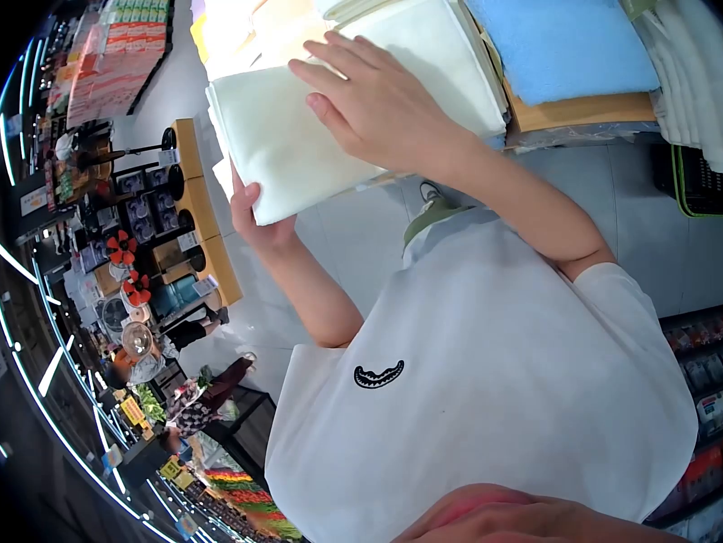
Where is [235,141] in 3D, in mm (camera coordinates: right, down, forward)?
(-128, -130, 237)

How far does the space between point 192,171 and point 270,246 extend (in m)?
2.45

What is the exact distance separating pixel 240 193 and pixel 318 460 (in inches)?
10.83

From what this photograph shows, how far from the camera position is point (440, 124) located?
19.9cm

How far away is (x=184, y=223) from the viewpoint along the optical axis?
93.48 inches

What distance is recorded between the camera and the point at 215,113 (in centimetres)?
21.9

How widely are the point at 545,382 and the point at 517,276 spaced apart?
0.483 feet

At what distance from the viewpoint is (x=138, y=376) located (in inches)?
68.57

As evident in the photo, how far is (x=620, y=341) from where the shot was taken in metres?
0.16

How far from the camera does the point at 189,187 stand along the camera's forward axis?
2171mm

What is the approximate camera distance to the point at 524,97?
178mm

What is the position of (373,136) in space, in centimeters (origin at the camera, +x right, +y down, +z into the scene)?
(0.8, -10.9, 20.5)

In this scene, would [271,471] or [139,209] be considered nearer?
[271,471]

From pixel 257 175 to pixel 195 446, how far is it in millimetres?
4870

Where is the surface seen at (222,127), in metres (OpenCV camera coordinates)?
(-0.141, -0.144, 0.228)

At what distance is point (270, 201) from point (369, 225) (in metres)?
1.46

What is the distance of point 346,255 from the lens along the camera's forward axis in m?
1.86

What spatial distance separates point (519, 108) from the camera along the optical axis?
21.7cm

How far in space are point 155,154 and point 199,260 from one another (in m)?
1.15
